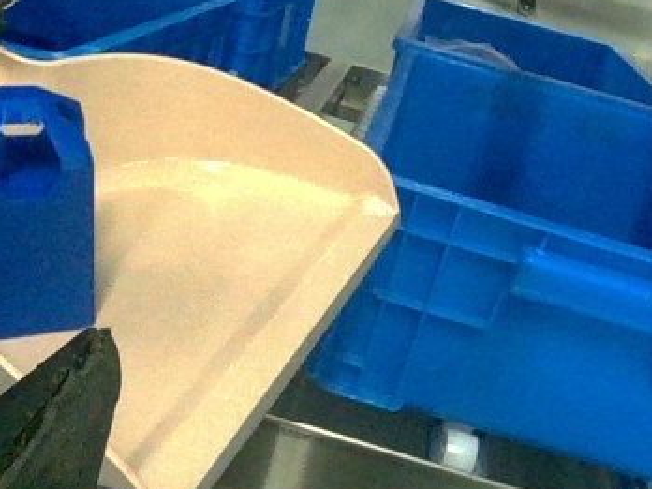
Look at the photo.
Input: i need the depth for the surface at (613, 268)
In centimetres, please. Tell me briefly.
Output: About 44.3 centimetres from the camera.
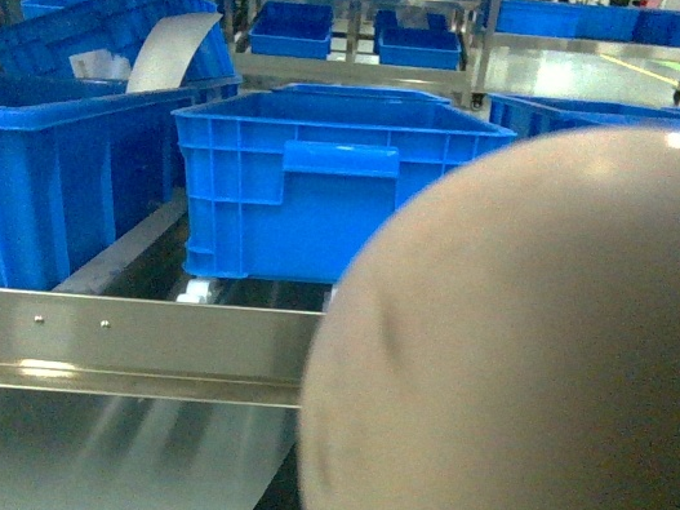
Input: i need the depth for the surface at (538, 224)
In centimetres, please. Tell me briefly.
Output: About 6.9 centimetres from the camera.
